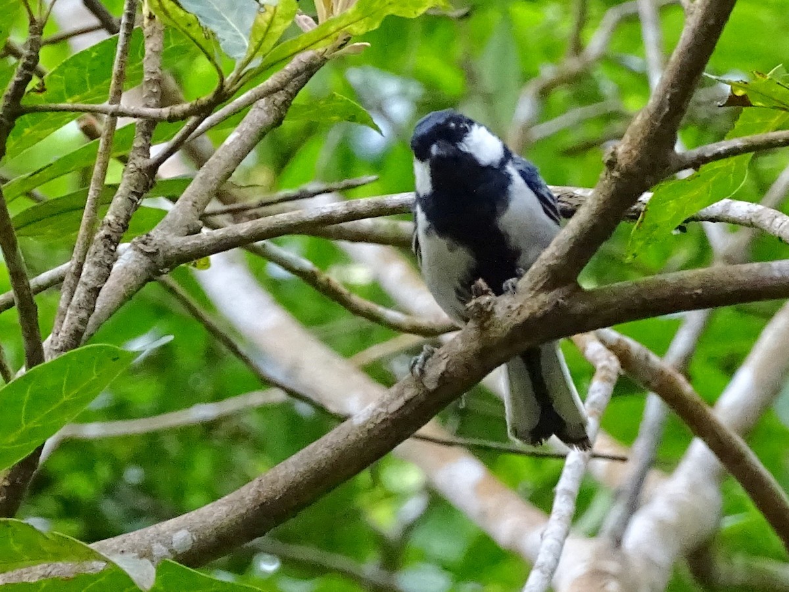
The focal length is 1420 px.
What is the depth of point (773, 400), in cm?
71.0
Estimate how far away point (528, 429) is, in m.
0.609
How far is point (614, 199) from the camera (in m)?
0.408
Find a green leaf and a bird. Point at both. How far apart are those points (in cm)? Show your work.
Green leaf: pixel (82, 86), depth: about 44.9 cm
Bird: pixel (496, 251), depth: about 58.6 cm
Difference in the image plane: about 14.9 cm
Depth difference = 58.6 - 44.9 = 13.7 cm
Total distance = sqrt(difference in the image plane^2 + depth difference^2) = sqrt(14.9^2 + 13.7^2) = 20.2 cm
